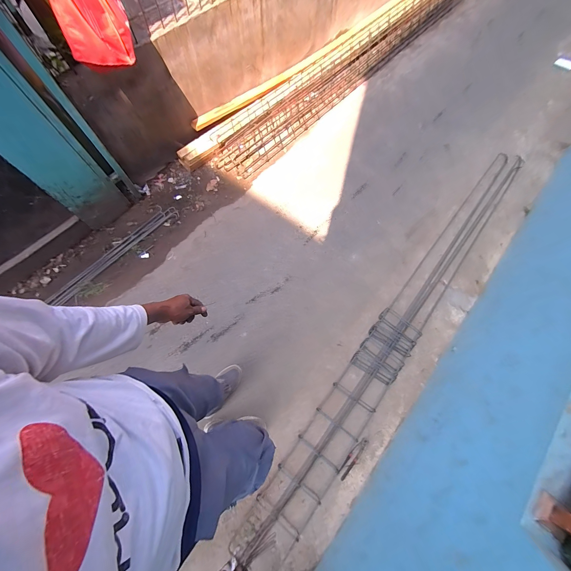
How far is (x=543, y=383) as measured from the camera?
2.716 ft

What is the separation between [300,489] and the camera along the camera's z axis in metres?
1.18

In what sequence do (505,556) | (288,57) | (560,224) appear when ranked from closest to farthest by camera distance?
(505,556), (560,224), (288,57)

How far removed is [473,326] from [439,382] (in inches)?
13.84

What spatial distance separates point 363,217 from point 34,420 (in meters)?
1.70

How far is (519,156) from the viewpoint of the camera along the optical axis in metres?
1.84

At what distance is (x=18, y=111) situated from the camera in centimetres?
96.8

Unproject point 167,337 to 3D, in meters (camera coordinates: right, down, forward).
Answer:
(-0.636, 0.281, 1.394)

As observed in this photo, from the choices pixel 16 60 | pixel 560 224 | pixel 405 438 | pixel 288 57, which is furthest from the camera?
pixel 288 57

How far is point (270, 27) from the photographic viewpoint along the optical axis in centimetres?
158.5

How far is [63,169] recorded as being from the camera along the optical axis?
46.66 inches

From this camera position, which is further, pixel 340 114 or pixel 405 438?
pixel 340 114

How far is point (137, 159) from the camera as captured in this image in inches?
60.44

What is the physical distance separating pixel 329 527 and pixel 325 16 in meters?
2.99

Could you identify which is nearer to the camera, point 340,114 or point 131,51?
point 131,51

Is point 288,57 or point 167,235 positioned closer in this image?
point 167,235

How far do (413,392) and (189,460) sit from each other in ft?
4.21

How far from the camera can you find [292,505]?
116.6 centimetres

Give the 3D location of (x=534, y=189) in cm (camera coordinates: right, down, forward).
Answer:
(169.7, -65.6, 175.9)

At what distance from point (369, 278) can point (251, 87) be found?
5.119 ft

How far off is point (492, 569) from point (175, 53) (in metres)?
2.25

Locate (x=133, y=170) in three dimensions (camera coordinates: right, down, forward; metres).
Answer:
(-0.918, -0.695, 1.559)

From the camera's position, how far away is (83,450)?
242mm
